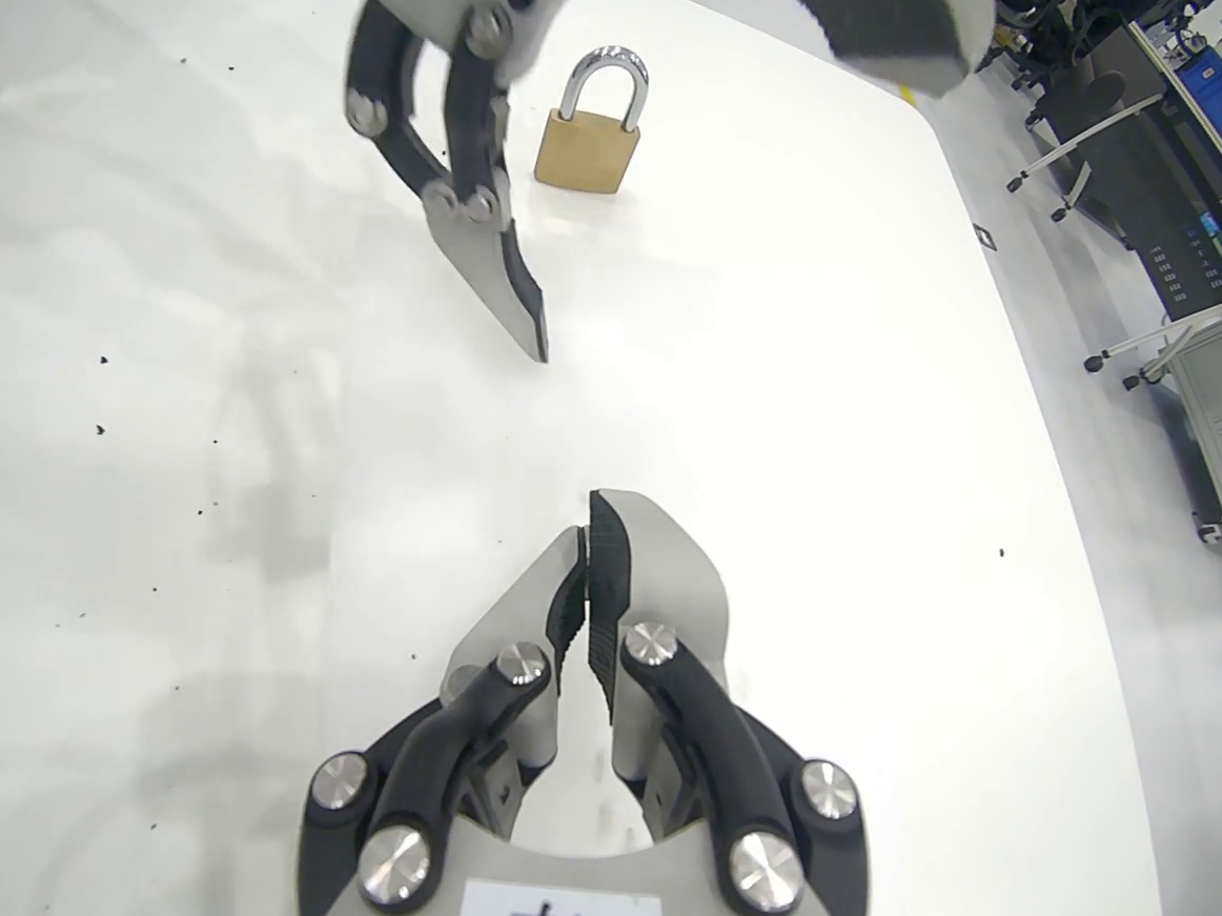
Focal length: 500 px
I need the width of the brass lock.
Answer: about 4.1cm
